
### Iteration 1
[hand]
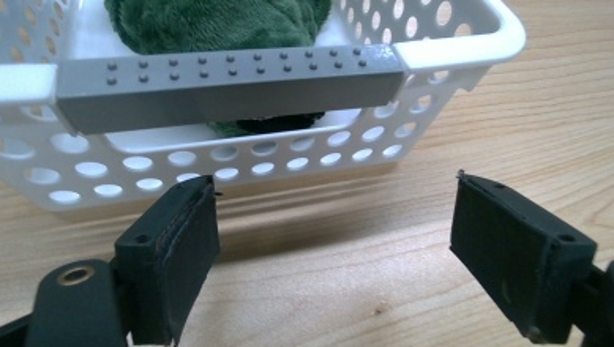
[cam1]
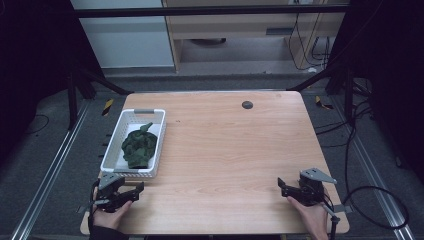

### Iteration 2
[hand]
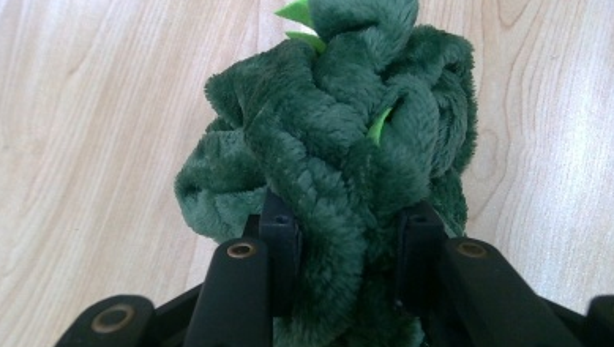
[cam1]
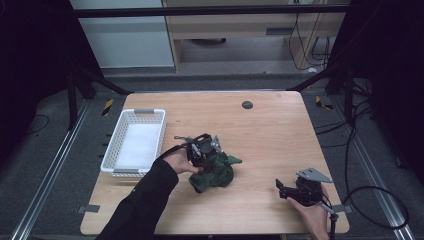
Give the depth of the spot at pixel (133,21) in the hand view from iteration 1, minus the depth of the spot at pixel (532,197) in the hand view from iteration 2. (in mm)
-37mm
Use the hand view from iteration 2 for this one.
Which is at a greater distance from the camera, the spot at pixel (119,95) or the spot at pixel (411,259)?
the spot at pixel (119,95)
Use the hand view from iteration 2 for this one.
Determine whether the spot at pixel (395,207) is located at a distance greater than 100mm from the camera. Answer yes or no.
no
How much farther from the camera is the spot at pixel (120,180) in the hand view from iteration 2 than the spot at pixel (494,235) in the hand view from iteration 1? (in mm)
96mm
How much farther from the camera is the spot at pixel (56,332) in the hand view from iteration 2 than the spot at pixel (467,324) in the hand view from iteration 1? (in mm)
46mm
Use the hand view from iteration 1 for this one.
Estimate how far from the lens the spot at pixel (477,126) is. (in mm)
185mm
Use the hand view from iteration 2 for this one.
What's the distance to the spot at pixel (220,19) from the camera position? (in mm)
182mm
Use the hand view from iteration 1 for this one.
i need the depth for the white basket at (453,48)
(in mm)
93mm
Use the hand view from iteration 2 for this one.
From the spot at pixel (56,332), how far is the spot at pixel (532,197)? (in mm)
248mm
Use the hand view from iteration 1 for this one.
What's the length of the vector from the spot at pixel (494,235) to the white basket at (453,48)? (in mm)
50mm
